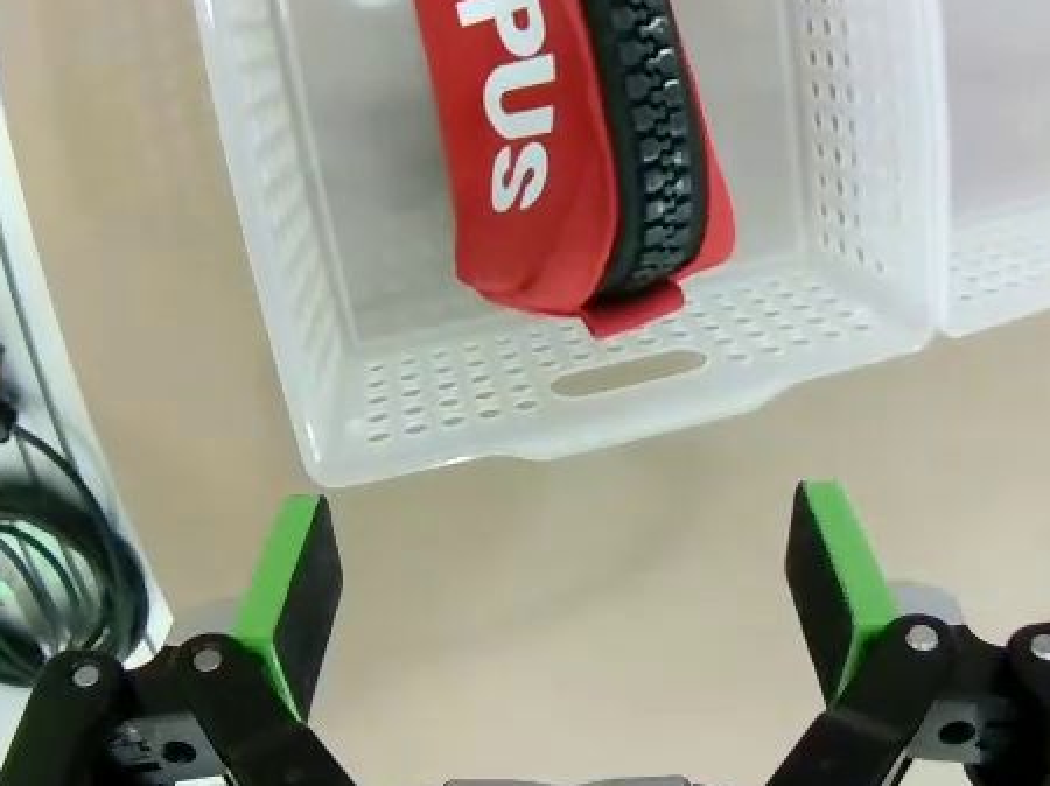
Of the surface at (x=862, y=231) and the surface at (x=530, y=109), the surface at (x=530, y=109) is higher.
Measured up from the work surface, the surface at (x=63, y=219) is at 0 centimetres.
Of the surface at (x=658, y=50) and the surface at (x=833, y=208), the surface at (x=658, y=50) is higher.
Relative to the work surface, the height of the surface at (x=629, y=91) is 11 centimetres.
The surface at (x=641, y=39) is 11 centimetres above the work surface.
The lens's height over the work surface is 30 centimetres.
